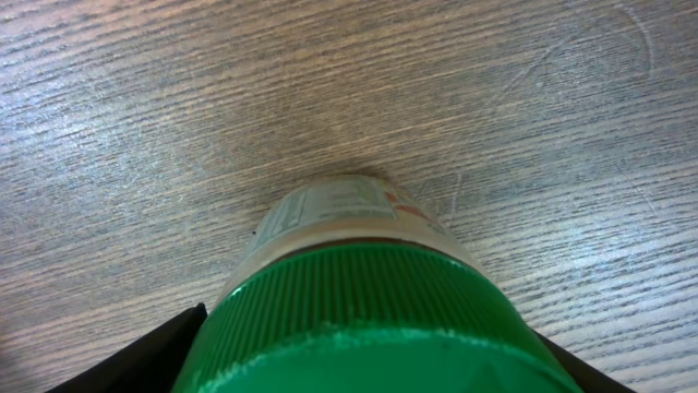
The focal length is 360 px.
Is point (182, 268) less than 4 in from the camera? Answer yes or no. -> no
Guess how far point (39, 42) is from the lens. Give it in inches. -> 4.1 in, roughly.
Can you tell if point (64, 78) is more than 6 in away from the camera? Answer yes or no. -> no
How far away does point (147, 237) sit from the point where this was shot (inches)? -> Roughly 4.8 in from the viewpoint.
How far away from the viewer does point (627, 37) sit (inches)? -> The depth is 4.4 in.
